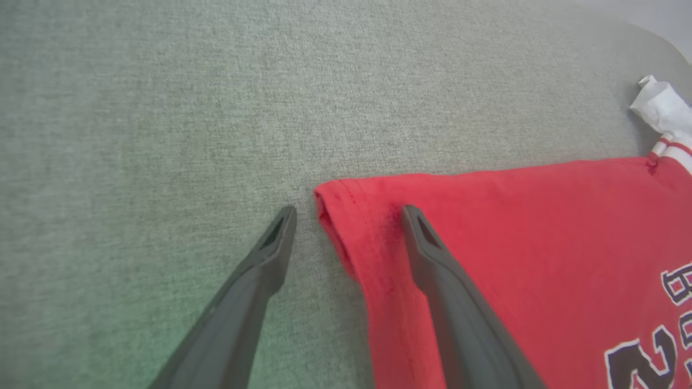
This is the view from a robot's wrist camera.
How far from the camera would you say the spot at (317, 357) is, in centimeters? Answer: 9.4 cm
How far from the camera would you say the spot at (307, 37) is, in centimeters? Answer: 13.1 cm
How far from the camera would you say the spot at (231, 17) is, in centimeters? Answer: 12.0 cm
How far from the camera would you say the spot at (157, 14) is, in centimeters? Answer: 10.8 cm
